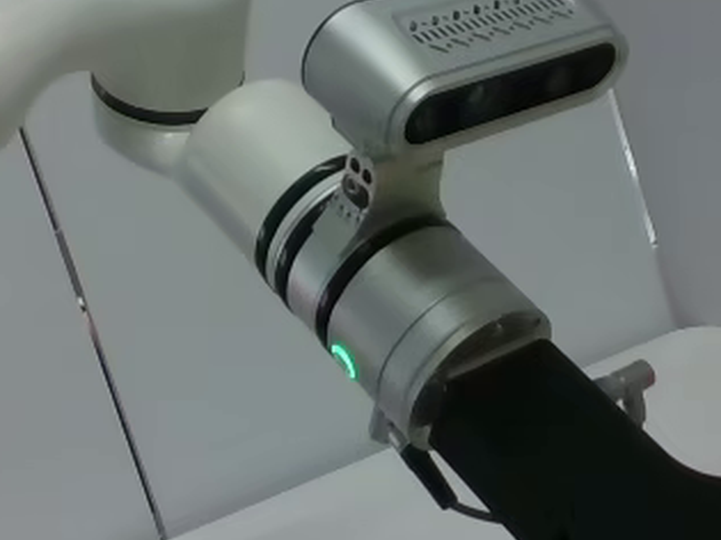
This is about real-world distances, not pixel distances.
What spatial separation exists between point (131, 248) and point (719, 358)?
0.394 metres

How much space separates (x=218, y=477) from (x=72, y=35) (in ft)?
1.597

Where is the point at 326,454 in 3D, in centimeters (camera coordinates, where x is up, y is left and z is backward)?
(-12.6, 2.3, -95.4)

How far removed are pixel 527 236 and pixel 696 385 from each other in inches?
6.77

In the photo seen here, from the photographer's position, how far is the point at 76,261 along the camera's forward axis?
0.894 m

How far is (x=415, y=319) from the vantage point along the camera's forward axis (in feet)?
1.430

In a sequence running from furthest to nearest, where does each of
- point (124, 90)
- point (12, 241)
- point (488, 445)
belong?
point (12, 241) → point (124, 90) → point (488, 445)

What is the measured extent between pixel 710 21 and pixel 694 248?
0.176 meters

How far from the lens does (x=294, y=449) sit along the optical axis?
0.947 m

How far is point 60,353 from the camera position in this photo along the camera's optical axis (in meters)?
0.892

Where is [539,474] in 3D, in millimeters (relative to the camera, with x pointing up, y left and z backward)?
(-60, -52, -406)

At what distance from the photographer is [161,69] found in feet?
1.685

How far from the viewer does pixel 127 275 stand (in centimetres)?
90.3

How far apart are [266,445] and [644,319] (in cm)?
29.7

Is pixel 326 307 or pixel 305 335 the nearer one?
pixel 326 307

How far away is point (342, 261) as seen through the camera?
456 mm

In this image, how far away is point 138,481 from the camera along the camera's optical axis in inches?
36.02

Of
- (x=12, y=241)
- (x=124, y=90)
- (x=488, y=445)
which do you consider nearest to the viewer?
(x=488, y=445)

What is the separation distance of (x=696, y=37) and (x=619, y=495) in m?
0.559

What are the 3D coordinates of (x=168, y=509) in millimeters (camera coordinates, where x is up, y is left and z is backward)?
(-158, 127, -922)

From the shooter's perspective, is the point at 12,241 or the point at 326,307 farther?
the point at 12,241

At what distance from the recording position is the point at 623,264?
1015mm

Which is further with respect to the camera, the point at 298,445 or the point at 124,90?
the point at 298,445
